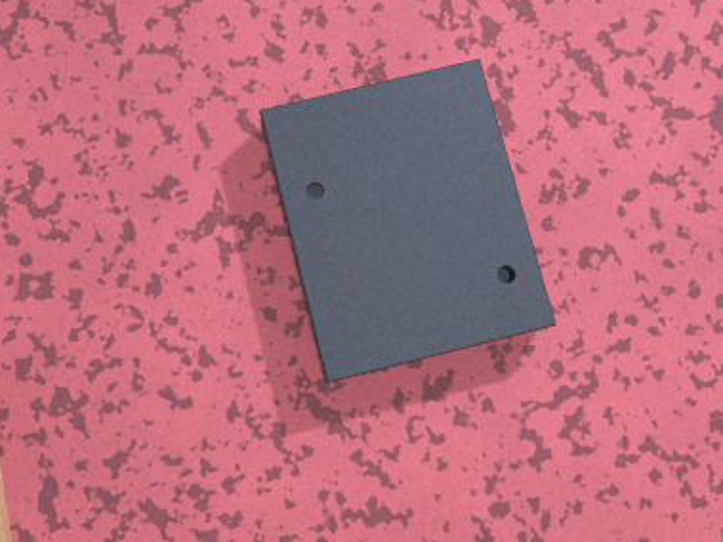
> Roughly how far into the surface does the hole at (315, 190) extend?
0.3 cm
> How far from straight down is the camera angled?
8 degrees
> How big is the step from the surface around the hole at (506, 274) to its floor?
0.7 cm
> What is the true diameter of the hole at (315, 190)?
0.5 cm
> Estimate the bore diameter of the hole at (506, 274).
0.5 cm
